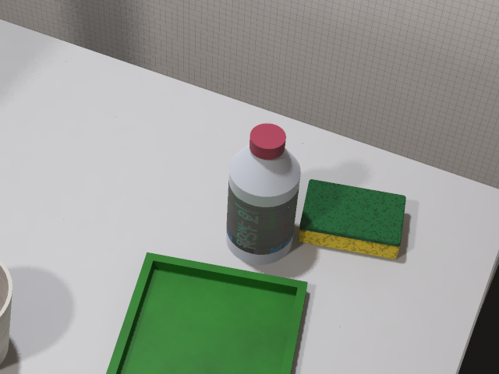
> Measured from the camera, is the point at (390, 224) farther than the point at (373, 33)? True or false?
false
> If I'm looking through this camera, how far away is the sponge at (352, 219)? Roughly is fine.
It's roughly 906mm from the lens.
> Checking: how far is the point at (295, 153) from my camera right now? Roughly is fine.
Around 993mm.
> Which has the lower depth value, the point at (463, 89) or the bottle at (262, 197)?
The bottle at (262, 197), I think.
